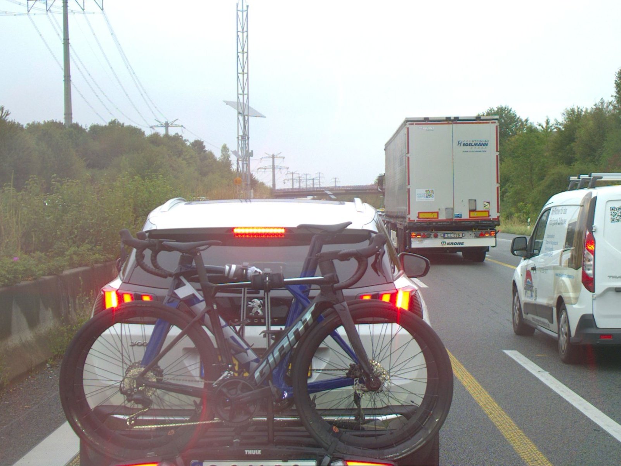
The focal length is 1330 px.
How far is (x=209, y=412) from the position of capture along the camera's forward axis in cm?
600

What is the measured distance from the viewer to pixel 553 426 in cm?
951

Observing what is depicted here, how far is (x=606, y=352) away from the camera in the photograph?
40.0 ft

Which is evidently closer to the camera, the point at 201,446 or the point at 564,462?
the point at 201,446

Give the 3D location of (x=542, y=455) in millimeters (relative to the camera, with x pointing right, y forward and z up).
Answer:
(1463, 8354, -1390)

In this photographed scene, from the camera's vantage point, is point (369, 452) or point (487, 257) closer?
point (369, 452)

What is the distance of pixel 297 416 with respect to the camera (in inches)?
232

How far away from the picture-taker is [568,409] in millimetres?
10142

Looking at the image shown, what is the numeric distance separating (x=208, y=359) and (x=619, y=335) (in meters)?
6.78

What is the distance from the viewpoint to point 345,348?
19.1ft

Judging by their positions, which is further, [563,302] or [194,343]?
[563,302]

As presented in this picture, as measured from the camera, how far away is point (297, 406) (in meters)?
5.77

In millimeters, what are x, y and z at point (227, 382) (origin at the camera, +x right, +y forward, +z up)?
(-353, 5664, -632)

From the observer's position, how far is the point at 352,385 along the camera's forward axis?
20.2 feet

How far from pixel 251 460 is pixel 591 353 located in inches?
290

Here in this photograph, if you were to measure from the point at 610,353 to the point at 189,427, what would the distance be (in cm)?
704

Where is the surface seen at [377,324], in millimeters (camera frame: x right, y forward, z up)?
(282, 5608, -383)

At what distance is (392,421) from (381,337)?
411mm

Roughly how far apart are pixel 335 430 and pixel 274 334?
62 cm

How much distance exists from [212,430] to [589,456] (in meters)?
3.60

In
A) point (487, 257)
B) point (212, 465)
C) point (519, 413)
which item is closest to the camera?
point (212, 465)

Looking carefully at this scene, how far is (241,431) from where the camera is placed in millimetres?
5524

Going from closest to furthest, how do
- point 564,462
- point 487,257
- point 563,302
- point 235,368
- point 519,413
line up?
point 235,368 < point 564,462 < point 519,413 < point 563,302 < point 487,257
